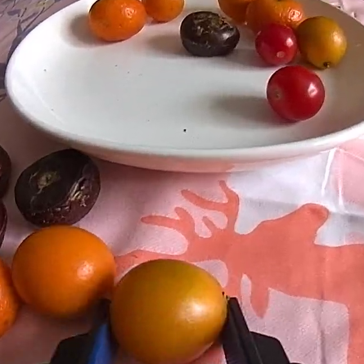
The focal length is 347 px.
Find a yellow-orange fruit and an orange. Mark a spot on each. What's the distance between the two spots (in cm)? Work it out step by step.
Yellow-orange fruit: pixel (168, 311), depth ~ 10.0 cm
Orange: pixel (63, 270), depth ~ 11.3 cm
Difference in the image plane ~ 3.7 cm
Depth difference = 11.3 - 10.0 = 1.3 cm
Total distance = sqrt(difference in the image plane**2 + depth difference**2) = sqrt(3.7**2 + 1.3**2) = 3.9 cm
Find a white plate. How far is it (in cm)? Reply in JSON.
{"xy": [119, 118], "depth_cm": 18.8}
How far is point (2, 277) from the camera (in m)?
0.120
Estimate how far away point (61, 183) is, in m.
0.147
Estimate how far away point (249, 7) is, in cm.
22.1
